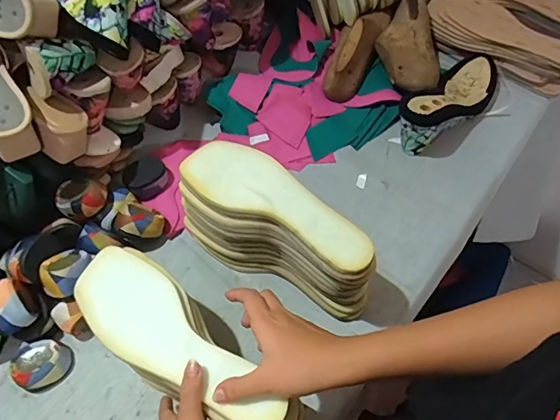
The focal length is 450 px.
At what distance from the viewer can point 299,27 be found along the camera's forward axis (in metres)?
0.773

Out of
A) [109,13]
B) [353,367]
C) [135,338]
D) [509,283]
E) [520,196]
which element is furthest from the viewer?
[509,283]

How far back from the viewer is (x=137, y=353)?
0.408 metres

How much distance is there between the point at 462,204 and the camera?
25.04 inches

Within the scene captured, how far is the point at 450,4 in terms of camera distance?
74.3cm

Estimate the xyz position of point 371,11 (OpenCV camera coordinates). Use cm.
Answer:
(15.6, -33.9, 76.6)

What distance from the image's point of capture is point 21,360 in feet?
1.700

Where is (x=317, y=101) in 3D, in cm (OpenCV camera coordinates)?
(6.1, -17.5, 72.2)

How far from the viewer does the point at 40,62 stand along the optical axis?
1.601 ft

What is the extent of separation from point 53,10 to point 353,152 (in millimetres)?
430

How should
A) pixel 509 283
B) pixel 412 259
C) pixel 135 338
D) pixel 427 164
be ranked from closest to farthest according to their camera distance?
pixel 135 338 < pixel 412 259 < pixel 427 164 < pixel 509 283

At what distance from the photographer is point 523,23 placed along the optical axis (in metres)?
0.725

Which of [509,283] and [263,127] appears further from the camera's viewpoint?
[509,283]

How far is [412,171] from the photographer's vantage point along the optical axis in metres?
0.660

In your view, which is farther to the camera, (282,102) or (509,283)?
(509,283)

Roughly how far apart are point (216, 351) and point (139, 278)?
0.345 feet

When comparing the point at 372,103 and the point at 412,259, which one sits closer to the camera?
the point at 412,259

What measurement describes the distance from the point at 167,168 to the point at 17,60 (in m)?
0.230

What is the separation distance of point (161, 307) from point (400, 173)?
0.399 meters

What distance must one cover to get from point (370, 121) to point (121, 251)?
0.426m

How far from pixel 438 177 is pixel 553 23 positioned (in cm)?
33.6

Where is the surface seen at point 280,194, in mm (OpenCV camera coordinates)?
(0, -16, 475)

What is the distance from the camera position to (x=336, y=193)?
647 millimetres
